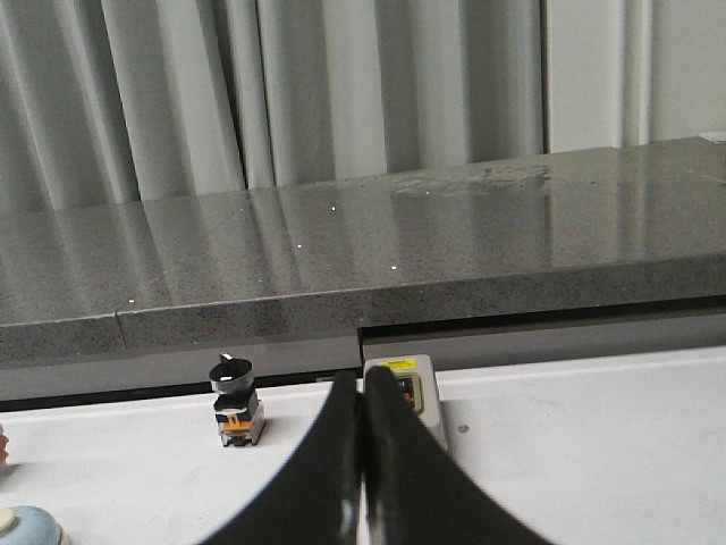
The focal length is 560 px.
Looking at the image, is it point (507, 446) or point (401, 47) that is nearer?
point (507, 446)

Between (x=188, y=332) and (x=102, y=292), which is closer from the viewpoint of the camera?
(x=188, y=332)

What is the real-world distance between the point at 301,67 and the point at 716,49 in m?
0.755

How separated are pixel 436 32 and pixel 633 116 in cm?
40.0

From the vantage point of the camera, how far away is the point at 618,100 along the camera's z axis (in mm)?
1029

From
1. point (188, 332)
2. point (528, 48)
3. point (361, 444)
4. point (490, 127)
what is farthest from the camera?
point (490, 127)

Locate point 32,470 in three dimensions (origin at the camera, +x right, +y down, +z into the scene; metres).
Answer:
(-0.275, 0.178, 0.474)

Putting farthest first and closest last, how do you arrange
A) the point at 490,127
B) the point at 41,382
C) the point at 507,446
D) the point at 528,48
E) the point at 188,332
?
the point at 490,127 → the point at 528,48 → the point at 41,382 → the point at 188,332 → the point at 507,446

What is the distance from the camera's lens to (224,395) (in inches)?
18.22

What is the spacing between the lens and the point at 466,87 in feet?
3.543

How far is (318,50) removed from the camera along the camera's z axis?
3.603ft

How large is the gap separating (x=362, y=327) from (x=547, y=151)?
73.5cm

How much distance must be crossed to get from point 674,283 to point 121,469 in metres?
0.496

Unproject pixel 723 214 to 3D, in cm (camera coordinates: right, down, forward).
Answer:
(38.0, -4.7, 58.9)

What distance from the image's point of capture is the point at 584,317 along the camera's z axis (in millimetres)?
525

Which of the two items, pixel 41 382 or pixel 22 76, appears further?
pixel 22 76

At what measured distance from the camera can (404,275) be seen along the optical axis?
53.4 cm

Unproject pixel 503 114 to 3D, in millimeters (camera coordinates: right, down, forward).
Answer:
(285, -288, 1113)

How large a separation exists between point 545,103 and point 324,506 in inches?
44.68

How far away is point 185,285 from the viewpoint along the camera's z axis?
0.585 metres

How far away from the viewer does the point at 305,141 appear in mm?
1141

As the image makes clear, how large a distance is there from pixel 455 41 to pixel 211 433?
2.797 feet

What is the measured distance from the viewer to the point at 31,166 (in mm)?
1182
